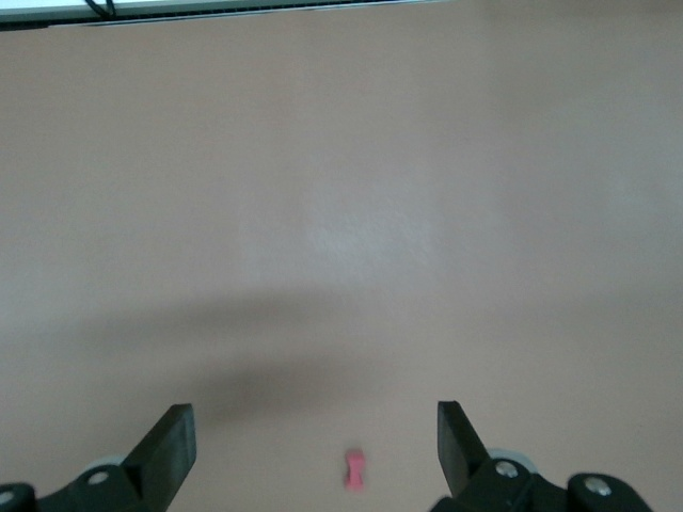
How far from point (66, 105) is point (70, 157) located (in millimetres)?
48

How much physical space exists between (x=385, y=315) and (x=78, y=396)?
282 millimetres

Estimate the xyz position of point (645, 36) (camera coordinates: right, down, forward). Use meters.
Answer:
(0.316, -0.232, 0.430)

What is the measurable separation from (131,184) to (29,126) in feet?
0.335

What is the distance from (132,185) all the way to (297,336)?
20.3 centimetres

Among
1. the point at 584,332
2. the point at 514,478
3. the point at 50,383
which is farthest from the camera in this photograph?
the point at 584,332

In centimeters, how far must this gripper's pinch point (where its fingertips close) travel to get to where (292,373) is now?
22.3

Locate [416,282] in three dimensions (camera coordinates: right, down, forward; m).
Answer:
(0.069, 0.023, 0.394)

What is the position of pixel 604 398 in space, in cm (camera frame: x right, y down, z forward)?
(26.0, 14.0, 40.8)

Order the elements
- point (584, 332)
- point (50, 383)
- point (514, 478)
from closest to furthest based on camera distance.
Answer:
point (514, 478), point (50, 383), point (584, 332)

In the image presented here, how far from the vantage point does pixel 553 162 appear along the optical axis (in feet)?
1.357

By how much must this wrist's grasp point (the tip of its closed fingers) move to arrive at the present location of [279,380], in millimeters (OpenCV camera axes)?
(-48, 52, 213)

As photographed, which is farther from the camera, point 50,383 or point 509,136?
point 509,136

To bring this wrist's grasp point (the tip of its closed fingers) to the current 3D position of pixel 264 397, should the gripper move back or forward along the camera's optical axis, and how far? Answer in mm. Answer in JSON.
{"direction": "forward", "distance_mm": 211}

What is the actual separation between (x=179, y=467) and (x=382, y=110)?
0.350m

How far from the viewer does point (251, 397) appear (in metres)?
0.374

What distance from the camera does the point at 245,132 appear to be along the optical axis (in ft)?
1.260

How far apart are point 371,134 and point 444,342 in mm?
211

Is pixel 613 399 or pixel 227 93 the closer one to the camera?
pixel 227 93

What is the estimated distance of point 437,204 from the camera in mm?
399

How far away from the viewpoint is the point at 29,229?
36.1cm

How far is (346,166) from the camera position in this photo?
1.286 feet

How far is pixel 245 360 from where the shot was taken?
0.375 metres

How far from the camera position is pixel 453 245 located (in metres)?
0.399

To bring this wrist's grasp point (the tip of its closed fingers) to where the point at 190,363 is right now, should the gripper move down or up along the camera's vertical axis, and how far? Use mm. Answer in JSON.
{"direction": "down", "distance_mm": 35}

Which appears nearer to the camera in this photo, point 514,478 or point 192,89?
point 514,478

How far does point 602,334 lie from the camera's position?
1.347ft
